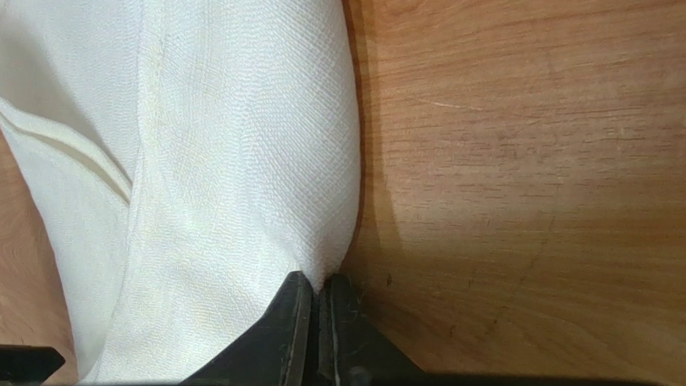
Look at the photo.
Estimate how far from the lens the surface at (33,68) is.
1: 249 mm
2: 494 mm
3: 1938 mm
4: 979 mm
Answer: 1
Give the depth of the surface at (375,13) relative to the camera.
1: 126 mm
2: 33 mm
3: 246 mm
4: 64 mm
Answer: 1
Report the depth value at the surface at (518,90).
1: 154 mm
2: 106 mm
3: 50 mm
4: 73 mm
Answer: 2
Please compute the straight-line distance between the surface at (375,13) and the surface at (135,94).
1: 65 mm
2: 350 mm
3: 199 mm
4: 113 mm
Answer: 4
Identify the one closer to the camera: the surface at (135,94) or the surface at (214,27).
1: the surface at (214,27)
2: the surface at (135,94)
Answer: 1
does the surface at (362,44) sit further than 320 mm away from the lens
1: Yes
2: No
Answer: 2
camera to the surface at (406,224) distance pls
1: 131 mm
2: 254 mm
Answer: 1
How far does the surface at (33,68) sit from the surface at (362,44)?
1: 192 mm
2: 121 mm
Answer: 1
